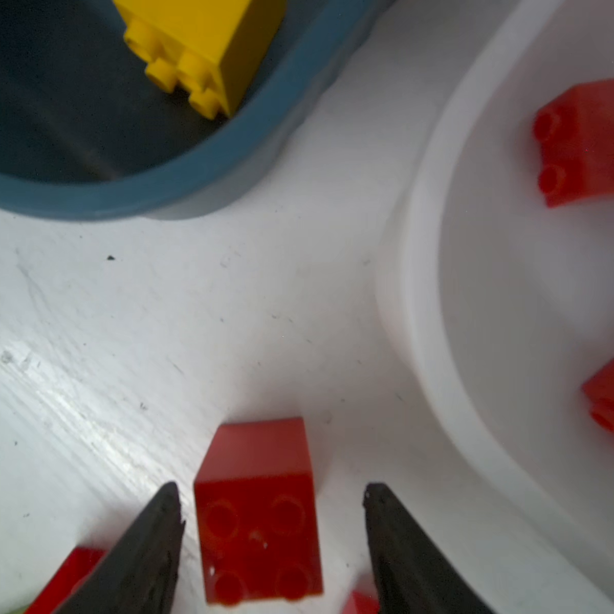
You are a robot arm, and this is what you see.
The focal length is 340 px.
> Is the straight-line separation between the white tray @ (x=417, y=319) and the gripper's fingertips at most 3in? Return a boolean.
true
> right or left: where does the white tray @ (x=417, y=319) have to go to get to the red brick @ (x=258, y=532)?
left
> To reach the red brick @ (x=258, y=532) in this image, which way should the white tray @ (x=417, y=319) go vertically?
down
